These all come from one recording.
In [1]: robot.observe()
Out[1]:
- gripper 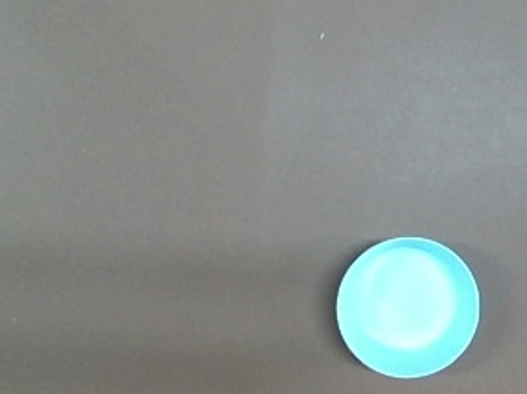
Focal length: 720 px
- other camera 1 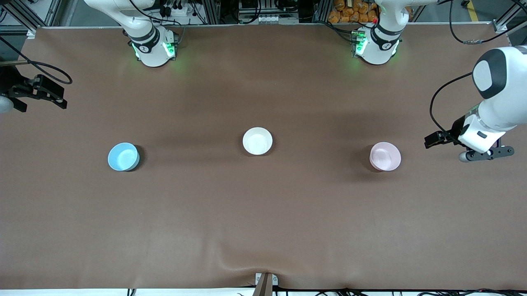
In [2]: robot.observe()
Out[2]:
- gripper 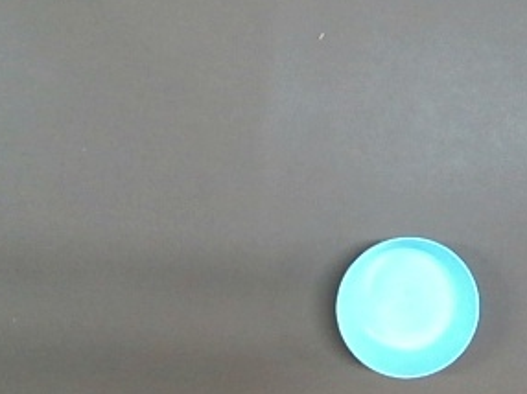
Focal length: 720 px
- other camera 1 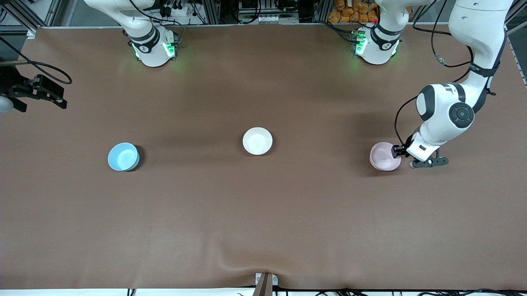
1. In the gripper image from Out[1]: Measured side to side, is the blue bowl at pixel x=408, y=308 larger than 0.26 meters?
no
